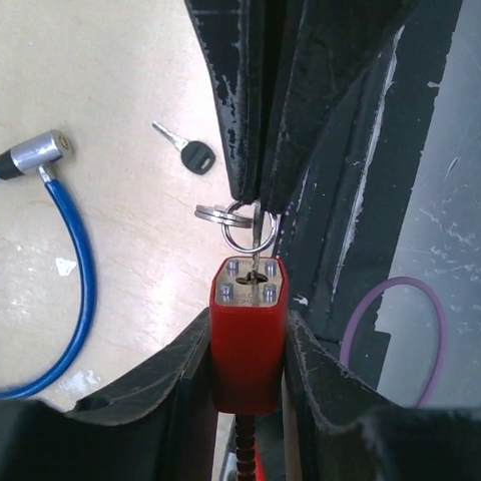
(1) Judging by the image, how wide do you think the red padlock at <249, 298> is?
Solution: 1.8 cm.
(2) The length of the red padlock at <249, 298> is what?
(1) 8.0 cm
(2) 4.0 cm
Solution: (2) 4.0 cm
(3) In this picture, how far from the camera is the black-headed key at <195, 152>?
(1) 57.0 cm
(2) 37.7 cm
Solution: (2) 37.7 cm
